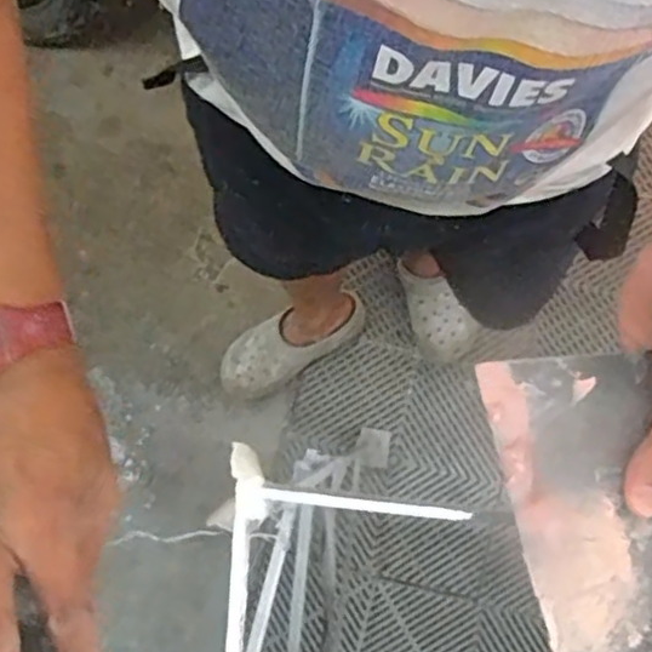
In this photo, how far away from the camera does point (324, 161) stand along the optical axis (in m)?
0.438

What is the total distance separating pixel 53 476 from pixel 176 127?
117.8 centimetres

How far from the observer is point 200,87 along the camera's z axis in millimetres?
553

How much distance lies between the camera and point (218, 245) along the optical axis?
1.467 m

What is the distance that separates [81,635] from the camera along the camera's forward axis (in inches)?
14.10

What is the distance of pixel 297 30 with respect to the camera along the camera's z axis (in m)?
0.345

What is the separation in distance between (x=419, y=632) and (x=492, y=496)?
0.877ft

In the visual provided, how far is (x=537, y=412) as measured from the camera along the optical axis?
0.331m

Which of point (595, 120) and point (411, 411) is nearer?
point (595, 120)

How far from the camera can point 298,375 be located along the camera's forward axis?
1.386 m

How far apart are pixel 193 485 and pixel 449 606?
1.616 ft

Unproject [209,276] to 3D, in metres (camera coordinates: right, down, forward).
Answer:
(-0.211, -0.089, 1.451)

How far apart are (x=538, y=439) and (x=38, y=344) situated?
9.85 inches

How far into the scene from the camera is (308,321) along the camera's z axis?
49.53 inches

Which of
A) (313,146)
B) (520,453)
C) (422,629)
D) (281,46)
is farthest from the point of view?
(422,629)

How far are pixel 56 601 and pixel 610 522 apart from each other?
249 mm

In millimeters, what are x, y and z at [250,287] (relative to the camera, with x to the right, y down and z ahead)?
(-136, -69, 1452)

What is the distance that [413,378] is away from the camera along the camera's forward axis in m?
1.362

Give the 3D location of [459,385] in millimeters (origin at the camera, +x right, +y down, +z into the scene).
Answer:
(245, 109, 1354)

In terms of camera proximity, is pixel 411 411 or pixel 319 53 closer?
pixel 319 53

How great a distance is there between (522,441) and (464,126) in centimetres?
15.5

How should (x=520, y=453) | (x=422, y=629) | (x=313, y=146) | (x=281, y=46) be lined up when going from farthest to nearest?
(x=422, y=629), (x=313, y=146), (x=281, y=46), (x=520, y=453)
